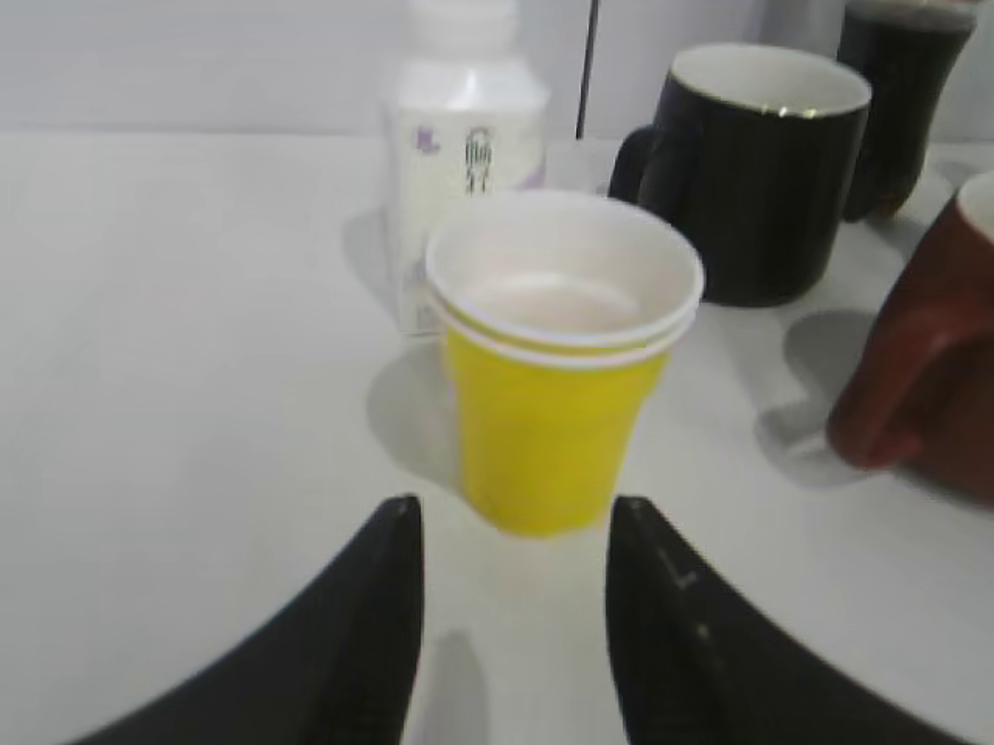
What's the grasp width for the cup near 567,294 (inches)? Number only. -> 2.3
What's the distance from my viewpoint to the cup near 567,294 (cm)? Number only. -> 22.4
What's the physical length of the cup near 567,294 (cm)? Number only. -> 9.7
